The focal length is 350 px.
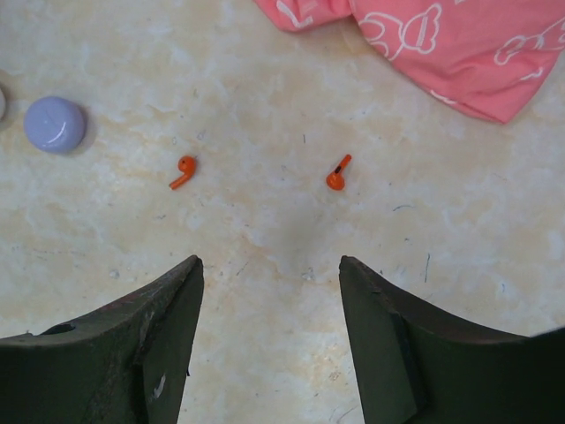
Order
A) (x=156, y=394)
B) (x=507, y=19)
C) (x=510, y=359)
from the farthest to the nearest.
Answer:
1. (x=507, y=19)
2. (x=156, y=394)
3. (x=510, y=359)

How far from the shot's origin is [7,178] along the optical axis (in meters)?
0.313

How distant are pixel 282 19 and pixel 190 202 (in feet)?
0.573

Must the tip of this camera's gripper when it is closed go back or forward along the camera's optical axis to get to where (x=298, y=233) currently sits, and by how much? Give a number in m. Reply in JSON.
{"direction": "forward", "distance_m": 0.151}

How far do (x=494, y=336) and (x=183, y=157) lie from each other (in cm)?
27.8

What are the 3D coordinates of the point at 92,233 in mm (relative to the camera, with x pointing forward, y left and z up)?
(308, 171, -17)

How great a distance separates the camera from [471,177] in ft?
0.969

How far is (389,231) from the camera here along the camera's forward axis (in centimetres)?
29.7

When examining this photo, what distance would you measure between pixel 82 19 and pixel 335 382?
0.397m

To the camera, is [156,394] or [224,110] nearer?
[156,394]

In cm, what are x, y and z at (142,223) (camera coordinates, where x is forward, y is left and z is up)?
(30.6, 12.4, -0.7)

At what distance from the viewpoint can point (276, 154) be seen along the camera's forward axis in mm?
303

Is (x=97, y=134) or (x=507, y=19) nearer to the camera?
(x=507, y=19)

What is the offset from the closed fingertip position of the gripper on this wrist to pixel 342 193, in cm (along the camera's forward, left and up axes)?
(15.1, -5.5, 3.8)

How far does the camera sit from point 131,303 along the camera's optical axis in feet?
0.299

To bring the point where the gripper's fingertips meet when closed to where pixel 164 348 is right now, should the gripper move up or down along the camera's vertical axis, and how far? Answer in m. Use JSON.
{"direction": "down", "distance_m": 0.017}

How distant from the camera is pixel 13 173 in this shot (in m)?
0.313

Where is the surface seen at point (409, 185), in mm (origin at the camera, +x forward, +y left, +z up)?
(297, -109, 26)

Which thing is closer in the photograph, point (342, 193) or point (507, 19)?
point (507, 19)

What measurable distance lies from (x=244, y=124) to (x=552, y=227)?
0.279 metres

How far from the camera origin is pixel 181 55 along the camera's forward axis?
0.310 m

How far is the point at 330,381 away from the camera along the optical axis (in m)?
0.295

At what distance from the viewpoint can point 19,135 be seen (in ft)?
1.031

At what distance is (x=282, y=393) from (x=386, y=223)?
17.1 cm

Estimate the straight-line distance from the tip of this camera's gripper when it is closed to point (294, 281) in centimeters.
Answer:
15.5

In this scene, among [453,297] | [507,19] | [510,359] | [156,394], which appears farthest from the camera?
[453,297]

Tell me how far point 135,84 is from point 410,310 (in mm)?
313
